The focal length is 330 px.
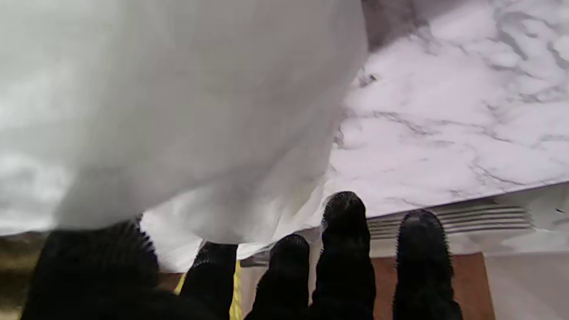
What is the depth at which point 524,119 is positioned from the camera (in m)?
0.251

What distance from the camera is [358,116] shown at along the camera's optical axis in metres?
0.249

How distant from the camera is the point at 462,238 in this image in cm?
43.3

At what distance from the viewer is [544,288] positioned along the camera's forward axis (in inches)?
14.58

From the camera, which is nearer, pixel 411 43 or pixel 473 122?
pixel 411 43

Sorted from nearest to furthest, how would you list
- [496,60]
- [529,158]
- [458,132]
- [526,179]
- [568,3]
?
[568,3] < [496,60] < [458,132] < [529,158] < [526,179]

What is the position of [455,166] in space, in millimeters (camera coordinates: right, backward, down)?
(166, -330, 7)

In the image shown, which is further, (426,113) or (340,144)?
(340,144)

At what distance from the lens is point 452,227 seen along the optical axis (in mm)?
444

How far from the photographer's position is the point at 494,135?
0.273 m

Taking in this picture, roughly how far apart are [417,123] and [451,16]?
0.335 feet

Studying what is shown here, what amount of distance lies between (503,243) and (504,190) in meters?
0.070

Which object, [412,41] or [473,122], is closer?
[412,41]

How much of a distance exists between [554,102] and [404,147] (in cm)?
10.4

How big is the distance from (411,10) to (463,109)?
4.24 inches

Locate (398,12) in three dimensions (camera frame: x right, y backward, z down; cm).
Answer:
(5.6, -16.5, -7.2)

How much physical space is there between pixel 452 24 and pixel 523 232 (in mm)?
338

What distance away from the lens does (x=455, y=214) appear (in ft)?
1.462

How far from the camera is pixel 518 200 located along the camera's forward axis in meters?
0.413

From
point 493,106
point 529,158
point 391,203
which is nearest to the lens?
point 493,106

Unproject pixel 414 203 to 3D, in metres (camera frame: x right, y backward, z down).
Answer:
(0.166, -0.430, 0.056)

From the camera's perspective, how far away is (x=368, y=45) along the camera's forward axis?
7.16 inches

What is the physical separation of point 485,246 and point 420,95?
0.945ft
